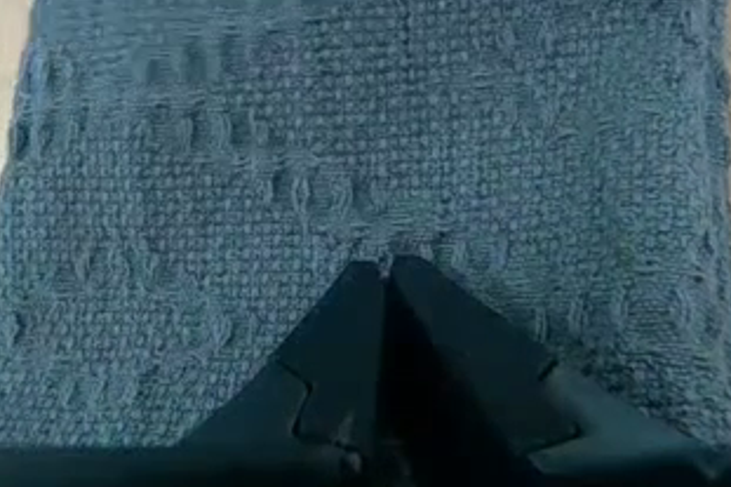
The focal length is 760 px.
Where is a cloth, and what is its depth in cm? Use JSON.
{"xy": [374, 55], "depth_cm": 11.8}
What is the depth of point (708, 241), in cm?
10.0
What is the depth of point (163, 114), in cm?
12.1
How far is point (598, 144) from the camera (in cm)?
10.8
